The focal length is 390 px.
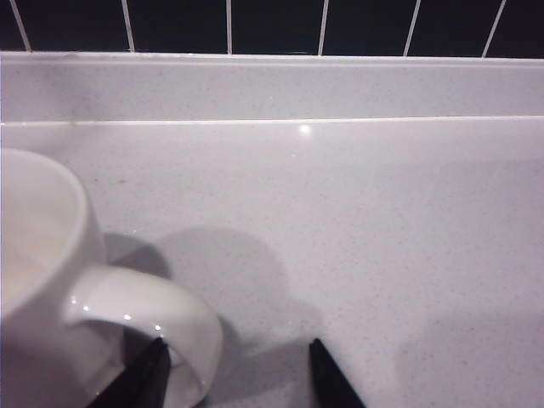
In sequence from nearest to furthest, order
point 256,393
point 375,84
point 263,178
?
1. point 256,393
2. point 263,178
3. point 375,84

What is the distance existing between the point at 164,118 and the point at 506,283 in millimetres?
280

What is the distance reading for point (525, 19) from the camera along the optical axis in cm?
33.5

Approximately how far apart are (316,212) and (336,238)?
0.026m

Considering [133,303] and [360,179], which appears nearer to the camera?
[133,303]

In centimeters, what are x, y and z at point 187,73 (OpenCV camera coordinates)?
(-7.2, -10.4, 31.3)

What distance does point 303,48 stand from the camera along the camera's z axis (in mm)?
327

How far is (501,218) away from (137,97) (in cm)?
29.0

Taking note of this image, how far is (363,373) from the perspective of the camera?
0.174 metres

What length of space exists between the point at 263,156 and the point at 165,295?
20.8 cm

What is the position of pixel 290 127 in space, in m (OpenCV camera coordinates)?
(0.012, -0.067, 0.347)

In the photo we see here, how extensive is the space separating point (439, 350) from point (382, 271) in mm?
51

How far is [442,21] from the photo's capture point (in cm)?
32.7

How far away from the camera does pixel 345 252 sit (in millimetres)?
232

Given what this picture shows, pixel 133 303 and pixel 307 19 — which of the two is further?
pixel 307 19

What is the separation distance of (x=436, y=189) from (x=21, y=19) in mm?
331

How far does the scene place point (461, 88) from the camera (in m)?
0.356

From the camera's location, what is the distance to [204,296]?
201mm

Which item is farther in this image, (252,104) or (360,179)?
(252,104)

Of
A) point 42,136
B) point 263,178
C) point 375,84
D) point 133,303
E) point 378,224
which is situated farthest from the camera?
point 375,84

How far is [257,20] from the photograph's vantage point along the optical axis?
0.307m

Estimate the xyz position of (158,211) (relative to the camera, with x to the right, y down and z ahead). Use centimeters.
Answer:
(-7.6, 0.5, 25.0)

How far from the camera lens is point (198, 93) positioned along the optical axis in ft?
1.063
